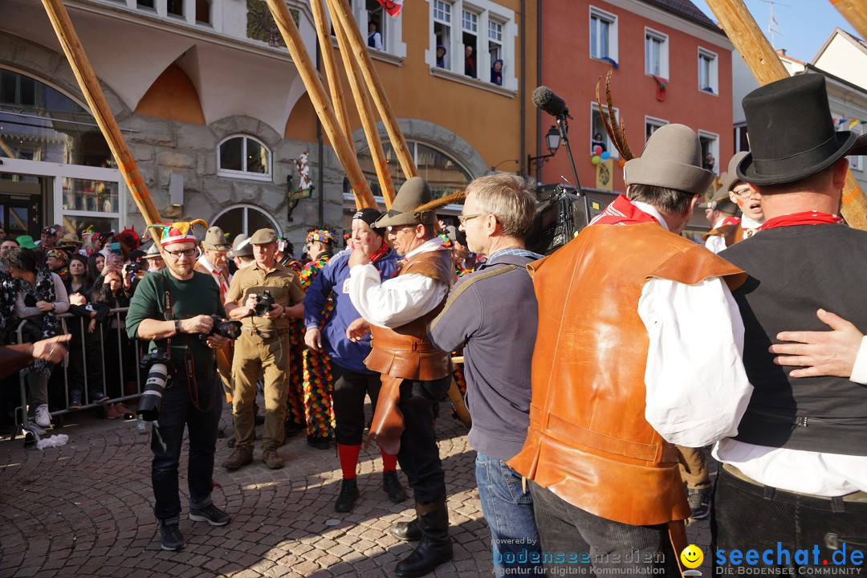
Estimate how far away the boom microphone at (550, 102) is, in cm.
387.2
